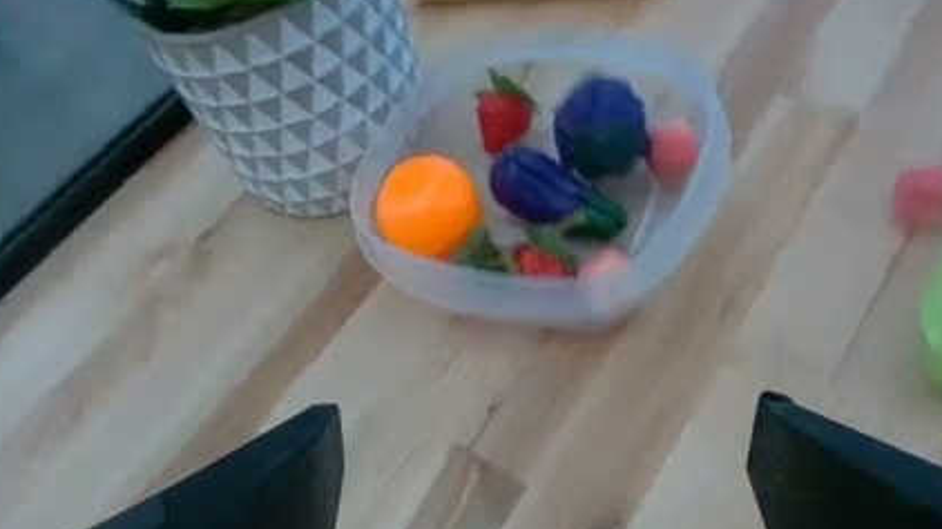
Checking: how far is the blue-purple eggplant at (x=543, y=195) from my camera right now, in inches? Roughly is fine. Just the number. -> 14
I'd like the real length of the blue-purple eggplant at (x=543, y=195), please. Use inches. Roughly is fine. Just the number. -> 3
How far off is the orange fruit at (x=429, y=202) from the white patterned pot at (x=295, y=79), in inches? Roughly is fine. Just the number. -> 4
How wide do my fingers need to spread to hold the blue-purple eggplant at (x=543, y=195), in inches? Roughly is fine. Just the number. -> 1
